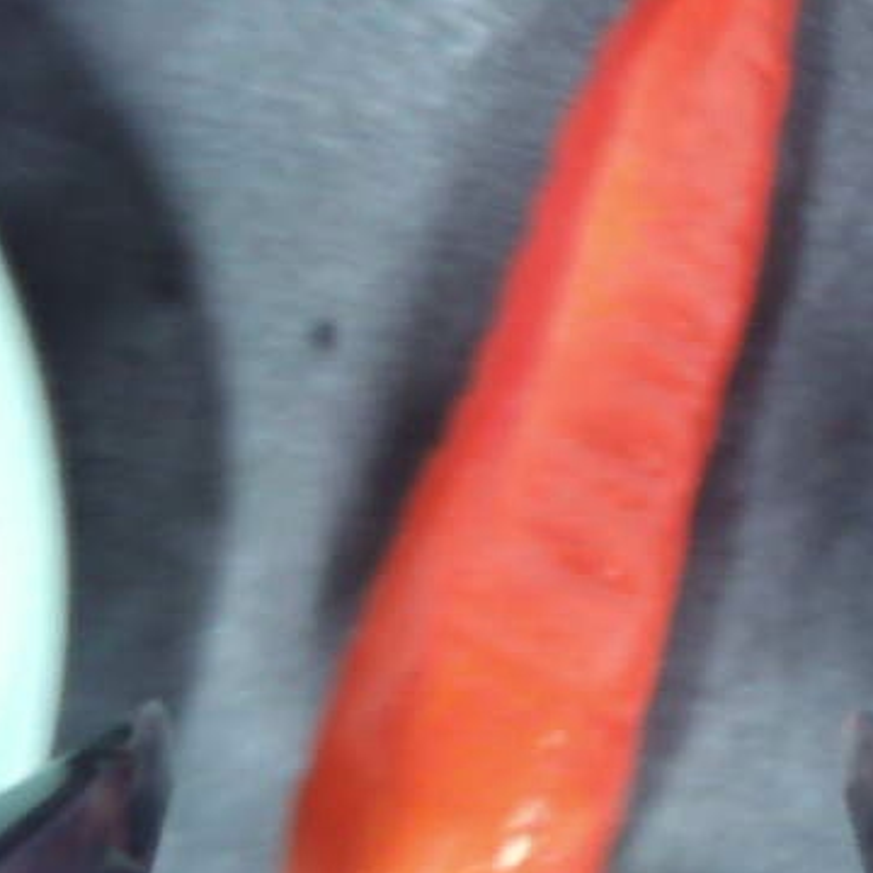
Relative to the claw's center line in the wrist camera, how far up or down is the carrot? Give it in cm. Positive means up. 2.7
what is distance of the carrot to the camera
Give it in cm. 12.3
